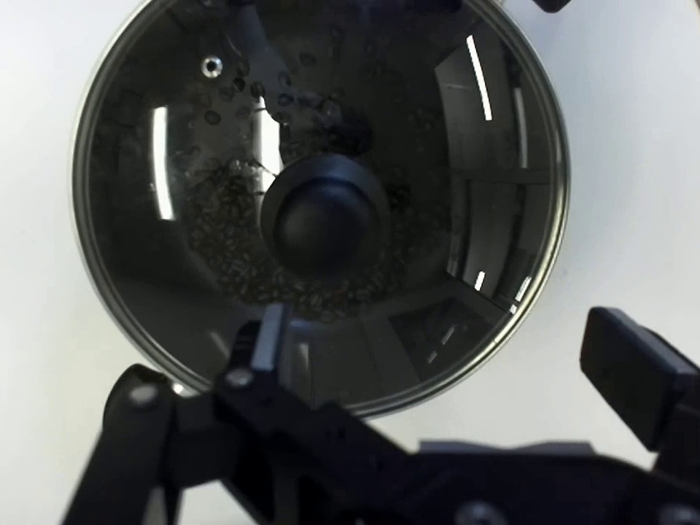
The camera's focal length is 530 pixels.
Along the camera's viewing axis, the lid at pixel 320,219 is 227 mm out.
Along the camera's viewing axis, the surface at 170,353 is 291 mm out.
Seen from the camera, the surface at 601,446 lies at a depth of 465 mm.
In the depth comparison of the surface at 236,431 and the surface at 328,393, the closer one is the surface at 236,431.
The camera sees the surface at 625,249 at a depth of 407 mm.
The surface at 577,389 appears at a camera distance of 445 mm.
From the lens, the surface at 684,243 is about 408 mm away.
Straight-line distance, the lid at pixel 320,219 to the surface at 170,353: 127 mm.
